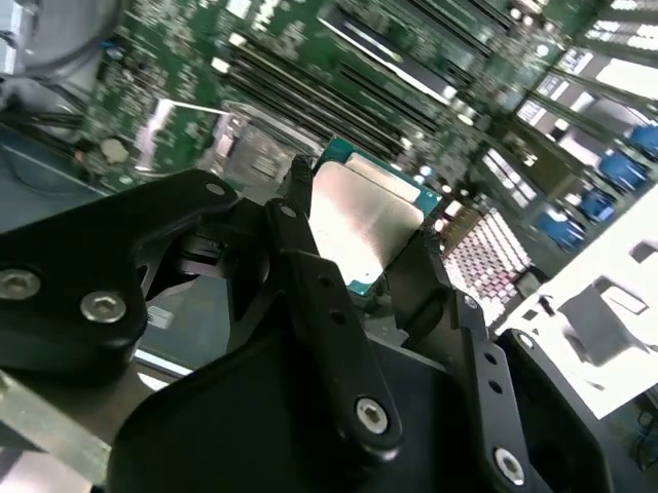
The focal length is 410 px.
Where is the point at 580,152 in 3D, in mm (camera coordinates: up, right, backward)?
(77, 211, -336)

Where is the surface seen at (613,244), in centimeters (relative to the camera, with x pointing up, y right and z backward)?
(0.0, 13.9, -19.6)

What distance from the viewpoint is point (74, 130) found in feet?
1.128

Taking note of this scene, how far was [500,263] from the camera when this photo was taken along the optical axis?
0.901 ft

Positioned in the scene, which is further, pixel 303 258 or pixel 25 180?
pixel 25 180

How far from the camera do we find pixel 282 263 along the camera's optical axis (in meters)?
0.090

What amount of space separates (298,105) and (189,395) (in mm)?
283

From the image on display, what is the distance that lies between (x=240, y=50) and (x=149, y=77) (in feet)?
0.249

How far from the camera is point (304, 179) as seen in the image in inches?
5.26

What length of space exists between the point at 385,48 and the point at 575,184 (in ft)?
0.426

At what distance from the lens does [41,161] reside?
0.340m

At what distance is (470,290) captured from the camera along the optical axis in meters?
0.292

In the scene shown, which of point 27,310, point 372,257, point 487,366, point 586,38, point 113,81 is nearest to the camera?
point 27,310

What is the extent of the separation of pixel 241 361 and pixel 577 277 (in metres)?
0.198

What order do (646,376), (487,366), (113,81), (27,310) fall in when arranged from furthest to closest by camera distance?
(646,376) > (113,81) > (487,366) > (27,310)

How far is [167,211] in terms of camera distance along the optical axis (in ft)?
0.296

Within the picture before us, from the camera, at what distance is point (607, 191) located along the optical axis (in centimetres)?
21.9

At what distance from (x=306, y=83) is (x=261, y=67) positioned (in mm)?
35

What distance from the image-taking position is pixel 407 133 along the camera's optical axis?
0.321m

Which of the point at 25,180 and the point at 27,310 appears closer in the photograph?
the point at 27,310

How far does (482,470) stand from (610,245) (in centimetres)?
17.7

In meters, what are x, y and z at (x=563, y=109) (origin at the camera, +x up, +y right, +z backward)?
(0.087, 0.152, -0.259)

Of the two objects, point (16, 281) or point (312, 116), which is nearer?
point (16, 281)
